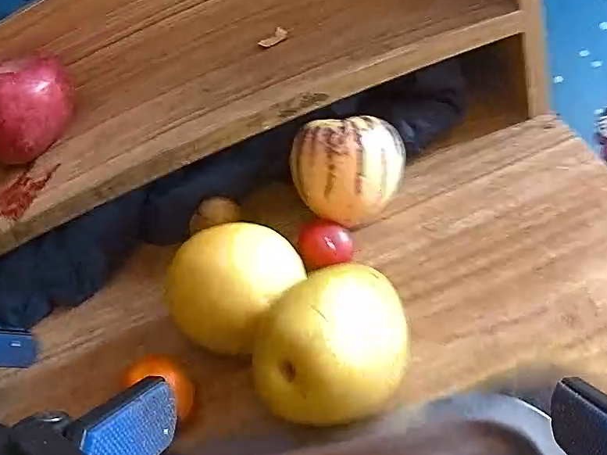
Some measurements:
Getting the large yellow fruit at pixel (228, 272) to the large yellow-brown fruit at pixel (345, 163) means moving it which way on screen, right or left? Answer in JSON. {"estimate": "right"}
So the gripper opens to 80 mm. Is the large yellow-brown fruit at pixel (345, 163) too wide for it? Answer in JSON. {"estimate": false}
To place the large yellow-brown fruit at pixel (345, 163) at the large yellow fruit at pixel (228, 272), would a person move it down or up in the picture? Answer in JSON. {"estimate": "down"}
